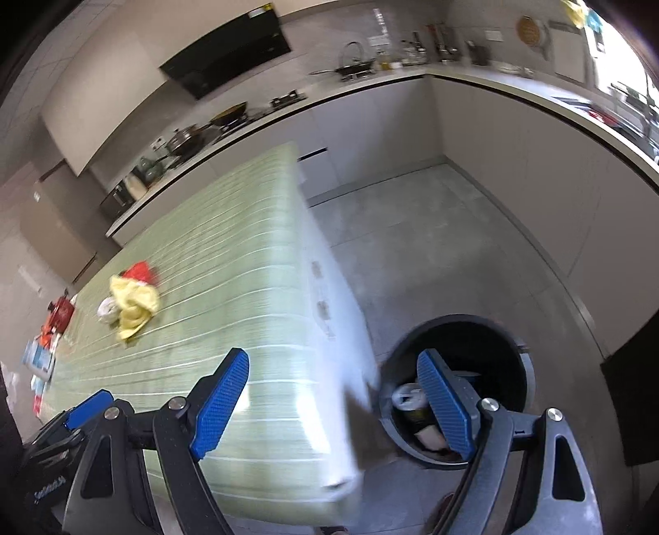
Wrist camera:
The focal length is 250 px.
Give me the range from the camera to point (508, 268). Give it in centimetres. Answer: 104.1
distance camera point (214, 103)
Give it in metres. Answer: 1.516
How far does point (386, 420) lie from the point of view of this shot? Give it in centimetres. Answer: 30.6
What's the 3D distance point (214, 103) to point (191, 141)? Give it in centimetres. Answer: 40.5
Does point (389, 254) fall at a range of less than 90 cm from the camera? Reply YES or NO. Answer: NO.
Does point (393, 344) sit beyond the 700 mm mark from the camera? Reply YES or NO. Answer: YES.
